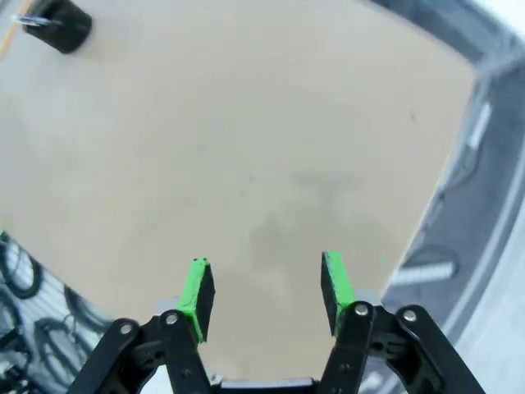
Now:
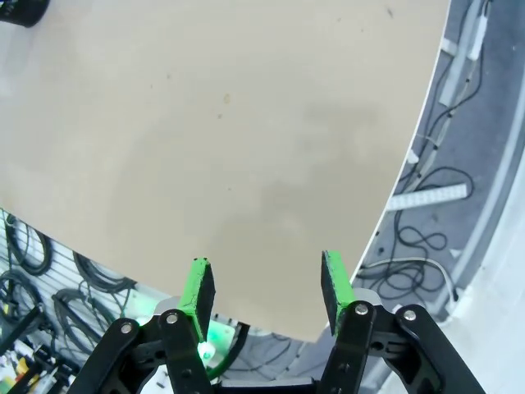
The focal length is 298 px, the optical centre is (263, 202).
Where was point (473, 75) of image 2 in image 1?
[470, 162]
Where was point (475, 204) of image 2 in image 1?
[459, 282]
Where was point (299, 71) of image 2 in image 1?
[323, 161]
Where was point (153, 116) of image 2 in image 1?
[178, 180]
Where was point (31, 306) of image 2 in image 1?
[11, 327]
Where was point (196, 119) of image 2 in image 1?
[220, 191]
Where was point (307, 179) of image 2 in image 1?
[316, 263]
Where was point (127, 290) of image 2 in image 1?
hidden
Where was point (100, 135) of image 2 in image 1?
[121, 185]
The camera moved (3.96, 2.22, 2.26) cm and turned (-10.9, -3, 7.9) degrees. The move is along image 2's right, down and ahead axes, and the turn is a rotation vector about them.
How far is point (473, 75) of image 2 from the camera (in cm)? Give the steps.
Same point in image 1: (470, 162)
Lens distortion: too large to triangulate
Depth ~ 104.6 cm
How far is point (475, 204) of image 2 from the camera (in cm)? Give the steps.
Same point in image 1: (459, 282)
Lens distortion: too large to triangulate
Depth ~ 119.5 cm
